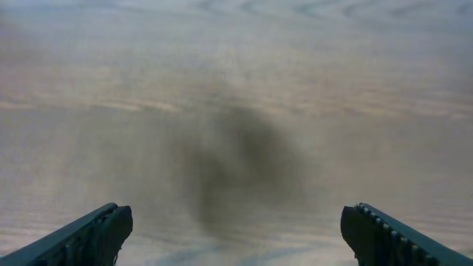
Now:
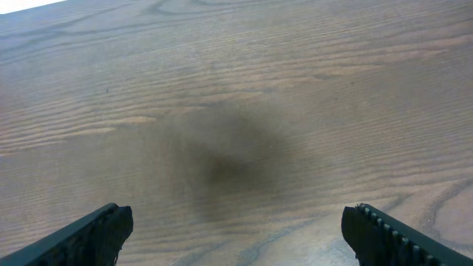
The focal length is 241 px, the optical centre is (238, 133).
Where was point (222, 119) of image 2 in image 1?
[246, 127]
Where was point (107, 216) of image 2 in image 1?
on the gripper
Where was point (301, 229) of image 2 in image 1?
[298, 253]
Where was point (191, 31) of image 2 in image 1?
[234, 34]
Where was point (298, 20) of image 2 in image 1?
[339, 51]
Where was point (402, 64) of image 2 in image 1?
[430, 120]
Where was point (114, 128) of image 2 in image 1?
[141, 109]
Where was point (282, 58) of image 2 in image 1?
[316, 84]
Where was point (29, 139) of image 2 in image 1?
[58, 97]
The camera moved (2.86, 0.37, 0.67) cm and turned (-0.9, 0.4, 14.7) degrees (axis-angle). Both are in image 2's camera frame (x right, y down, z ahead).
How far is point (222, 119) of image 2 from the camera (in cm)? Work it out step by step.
Match in image 1: (246, 127)
Lens distortion: small
Corrected for the turn = (246, 127) rotated by (0.9, -0.4, -14.7) degrees = (242, 122)
Shift in x = 242 − 222 = 20 px
Pixels from centre = 242 − 238 = 4 px
Depth = (focal length × move right − pixels from centre × move ahead) ÷ shift = (241 × 2.86 − 4 × 0.67) ÷ 20 = (689.26 − 2.68) ÷ 20 = 686.58 ÷ 20 = 34.3 cm
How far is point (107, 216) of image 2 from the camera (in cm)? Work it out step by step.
Match in image 1: it moves with the camera, so can't triangulate
Estimated depth ≈ 7.9 cm
